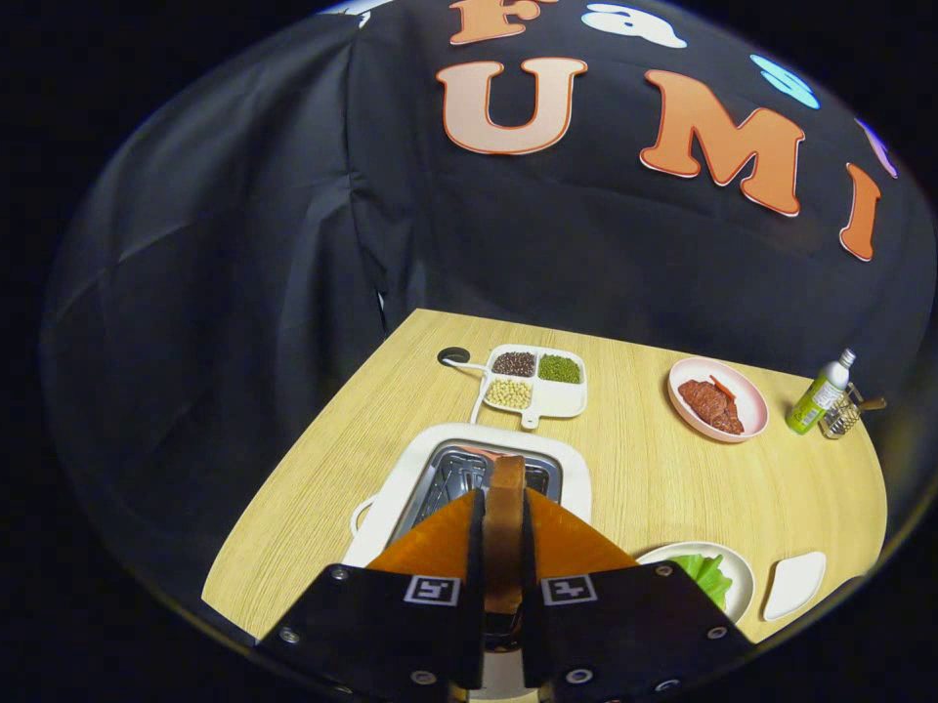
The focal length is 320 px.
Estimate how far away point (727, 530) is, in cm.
26.8
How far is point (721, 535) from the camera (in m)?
0.264
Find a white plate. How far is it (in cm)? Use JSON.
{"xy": [665, 555], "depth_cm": 23.9}
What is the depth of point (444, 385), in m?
0.476
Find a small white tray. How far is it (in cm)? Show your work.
Pixel: (557, 398)
Endpoints: (483, 382), (588, 394)
Size in the image = √((588 − 483)² + (394 − 382)²) = 106 px
Real size ≈ 15.5 cm
Distance from the camera = focal length × real size ÷ size in the image = 320 × 15.5 ÷ 106 = 46.8 cm
